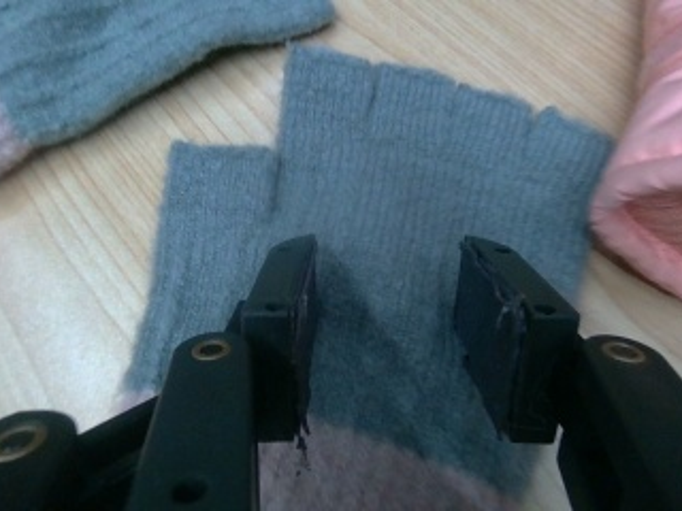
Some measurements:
The 3D distance between the spot at pixel <290, 92> and the spot at pixel <218, 363> comes to 8.7 cm.
In camera coordinates, the spot at pixel <446, 35> has a depth of 15.1 cm.
The spot at pixel <297, 128> has a depth from the camera of 11.5 cm.
The spot at pixel <218, 363> appears at a camera distance of 6.3 cm.
